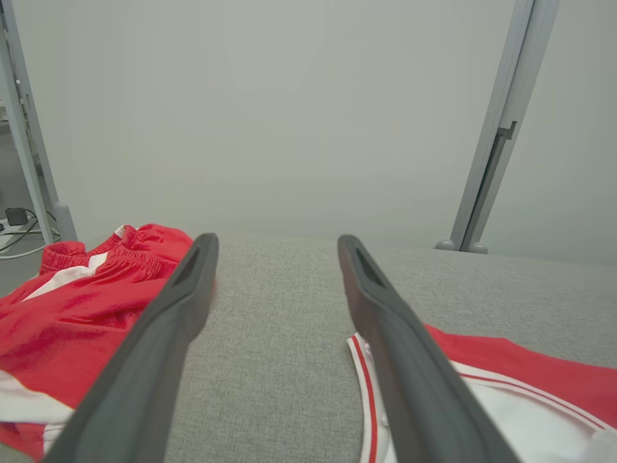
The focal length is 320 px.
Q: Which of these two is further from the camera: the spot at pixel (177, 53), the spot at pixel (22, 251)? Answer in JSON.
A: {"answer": "spot at pixel (22, 251)"}
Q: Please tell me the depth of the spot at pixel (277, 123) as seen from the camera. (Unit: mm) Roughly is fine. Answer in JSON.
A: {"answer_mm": 640}
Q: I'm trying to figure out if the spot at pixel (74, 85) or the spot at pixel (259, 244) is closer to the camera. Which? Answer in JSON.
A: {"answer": "spot at pixel (259, 244)"}
